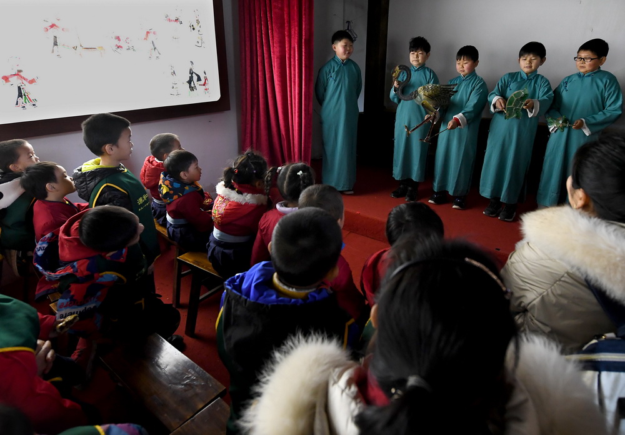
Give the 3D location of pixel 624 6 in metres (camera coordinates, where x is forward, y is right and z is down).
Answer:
(2.51, 2.21, -1.49)

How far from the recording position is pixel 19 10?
2004 mm

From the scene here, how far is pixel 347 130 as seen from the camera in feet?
10.2

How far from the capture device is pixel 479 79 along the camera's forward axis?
267cm

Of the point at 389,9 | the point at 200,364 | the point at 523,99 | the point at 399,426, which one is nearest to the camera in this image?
the point at 399,426

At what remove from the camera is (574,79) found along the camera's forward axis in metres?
2.39

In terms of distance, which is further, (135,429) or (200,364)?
(200,364)

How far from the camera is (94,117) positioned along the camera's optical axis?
5.86ft

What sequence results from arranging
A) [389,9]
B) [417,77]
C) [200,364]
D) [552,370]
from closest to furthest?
[552,370], [200,364], [417,77], [389,9]

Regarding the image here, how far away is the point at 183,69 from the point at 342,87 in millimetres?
1292

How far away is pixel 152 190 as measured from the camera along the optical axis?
2.41 meters

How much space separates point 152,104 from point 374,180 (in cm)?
209

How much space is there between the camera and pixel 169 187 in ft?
6.32

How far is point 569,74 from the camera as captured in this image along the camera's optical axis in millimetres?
2838

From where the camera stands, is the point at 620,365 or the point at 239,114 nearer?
the point at 620,365

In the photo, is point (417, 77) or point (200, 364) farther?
point (417, 77)

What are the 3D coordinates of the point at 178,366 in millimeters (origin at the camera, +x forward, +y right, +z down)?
(1139, -431, 479)

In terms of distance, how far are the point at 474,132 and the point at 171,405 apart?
2.67 m

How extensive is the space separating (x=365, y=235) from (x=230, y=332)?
6.57 feet

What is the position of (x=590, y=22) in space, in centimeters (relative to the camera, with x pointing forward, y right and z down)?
(265, 208, -146)

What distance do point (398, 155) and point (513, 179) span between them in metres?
0.89

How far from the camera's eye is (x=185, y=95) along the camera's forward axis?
284 centimetres

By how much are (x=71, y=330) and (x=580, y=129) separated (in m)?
3.06
